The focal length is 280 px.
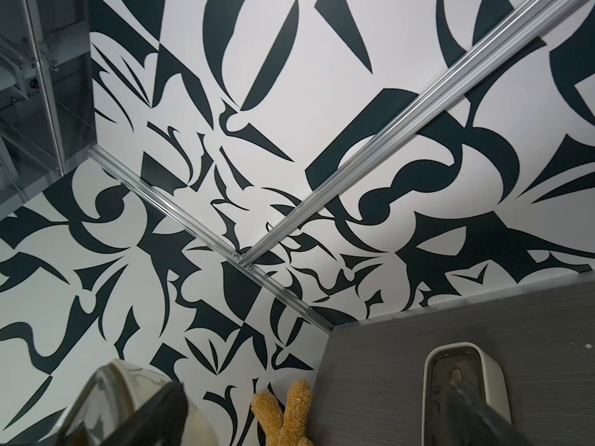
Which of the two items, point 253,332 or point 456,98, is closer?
point 456,98

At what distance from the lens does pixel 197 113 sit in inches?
24.02

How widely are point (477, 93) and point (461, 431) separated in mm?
422

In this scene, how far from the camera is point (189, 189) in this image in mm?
820

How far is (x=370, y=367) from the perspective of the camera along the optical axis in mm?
749

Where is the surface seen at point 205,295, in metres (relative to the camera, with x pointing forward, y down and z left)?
(0.894, 0.211, 0.283)

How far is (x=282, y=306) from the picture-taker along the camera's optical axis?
3.324 ft

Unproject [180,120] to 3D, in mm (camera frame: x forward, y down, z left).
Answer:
(644, -207, 253)

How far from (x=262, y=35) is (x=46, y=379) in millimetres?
801

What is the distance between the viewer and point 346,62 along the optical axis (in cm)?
41.9

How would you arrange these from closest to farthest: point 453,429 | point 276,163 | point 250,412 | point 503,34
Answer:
point 453,429 → point 503,34 → point 276,163 → point 250,412

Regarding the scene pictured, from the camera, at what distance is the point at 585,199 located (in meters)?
0.401

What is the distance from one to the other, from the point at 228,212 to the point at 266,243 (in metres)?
0.133

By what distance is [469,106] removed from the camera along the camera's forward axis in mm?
390

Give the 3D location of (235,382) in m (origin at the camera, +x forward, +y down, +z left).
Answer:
(0.849, 0.448, 0.183)

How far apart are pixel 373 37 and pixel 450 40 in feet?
0.321

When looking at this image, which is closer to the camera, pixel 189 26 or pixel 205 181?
pixel 189 26

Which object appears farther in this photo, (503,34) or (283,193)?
(283,193)

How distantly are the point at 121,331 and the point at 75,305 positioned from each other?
0.385 feet

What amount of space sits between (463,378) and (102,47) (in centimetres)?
89.1

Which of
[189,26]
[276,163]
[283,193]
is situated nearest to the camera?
[189,26]

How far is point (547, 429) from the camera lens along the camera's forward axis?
376mm

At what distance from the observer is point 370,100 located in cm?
44.0
